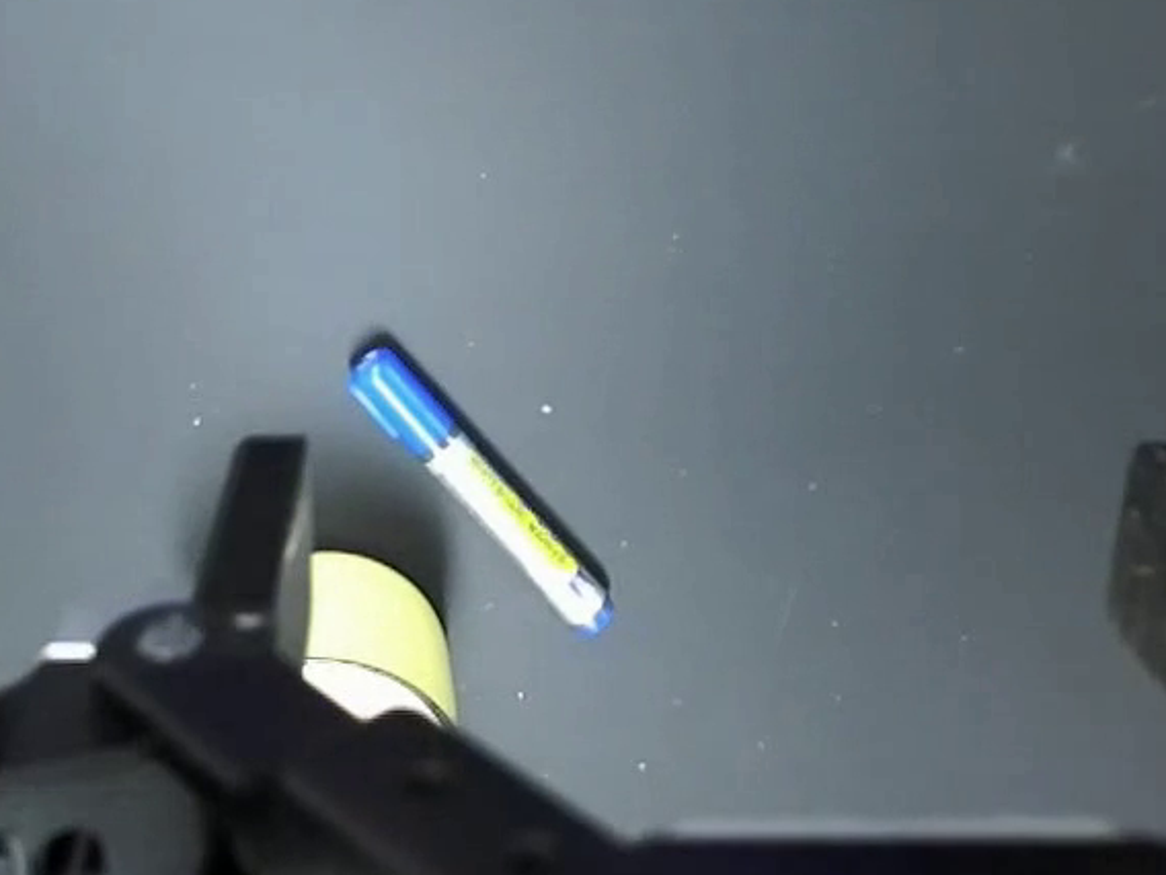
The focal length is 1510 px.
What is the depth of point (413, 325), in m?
0.516
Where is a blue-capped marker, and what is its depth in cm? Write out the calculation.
Location: (393, 393)
Edges: (360, 356), (603, 626)
Size in the image = √((603 − 360)² + (626 − 356)²) = 363 px
Actual size ≈ 13.2 cm
Distance from the camera = focal length × actual size / size in the image = 1510 × 13.2 / 363 = 54.9 cm
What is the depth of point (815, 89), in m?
0.496
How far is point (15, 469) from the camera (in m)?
0.528
